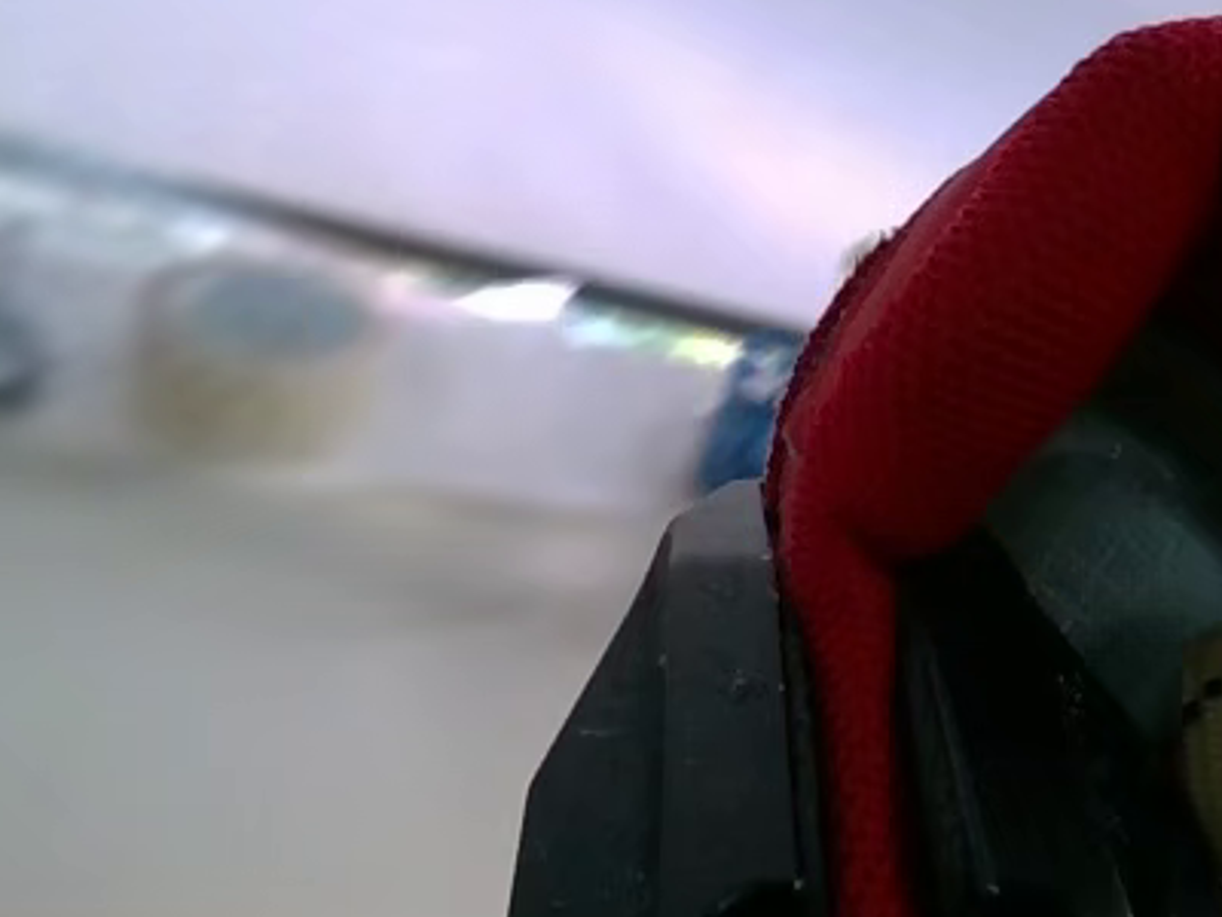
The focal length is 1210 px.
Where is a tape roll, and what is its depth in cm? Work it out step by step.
Pixel: (255, 349)
Edges: (139, 355), (371, 367)
Size in the image = √((371 - 139)² + (367 - 355)²) = 232 px
True size ≈ 8.7 cm
Depth = focal length × true size / size in the image = 1210 × 8.7 / 232 = 45.4 cm
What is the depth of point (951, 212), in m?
0.067
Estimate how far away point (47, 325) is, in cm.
45.5
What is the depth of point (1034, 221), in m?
0.063
